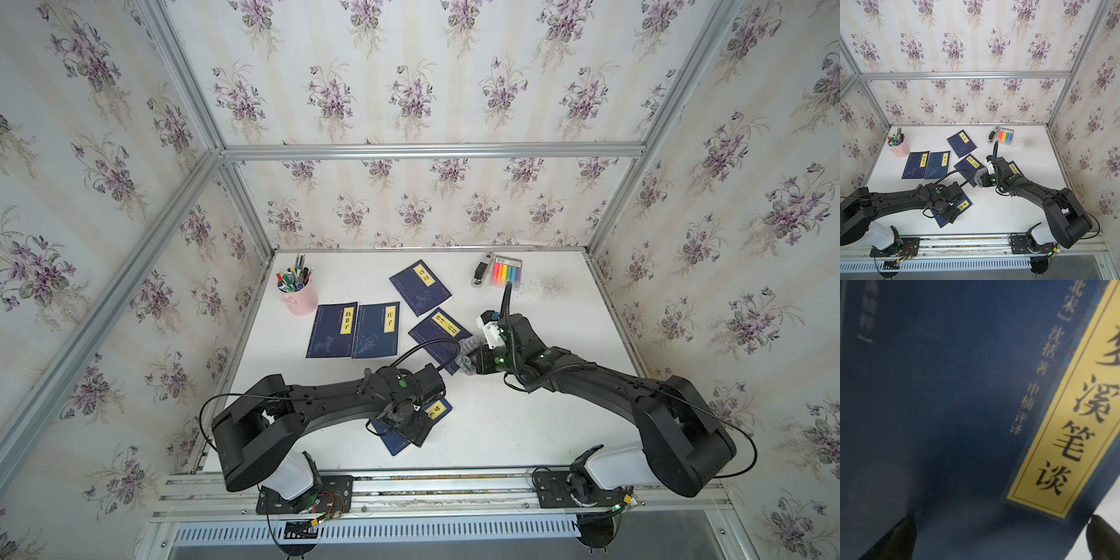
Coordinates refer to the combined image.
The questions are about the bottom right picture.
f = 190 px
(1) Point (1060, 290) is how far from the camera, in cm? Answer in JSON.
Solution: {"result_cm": 6.0}
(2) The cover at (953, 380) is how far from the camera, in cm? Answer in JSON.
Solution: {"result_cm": 8.0}
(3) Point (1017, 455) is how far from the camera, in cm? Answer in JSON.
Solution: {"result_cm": 9.0}
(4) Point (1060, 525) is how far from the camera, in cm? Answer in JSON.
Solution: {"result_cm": 10.0}
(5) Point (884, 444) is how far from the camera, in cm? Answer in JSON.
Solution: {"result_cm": 9.8}
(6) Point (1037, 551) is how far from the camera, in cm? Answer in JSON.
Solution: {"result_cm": 11.0}
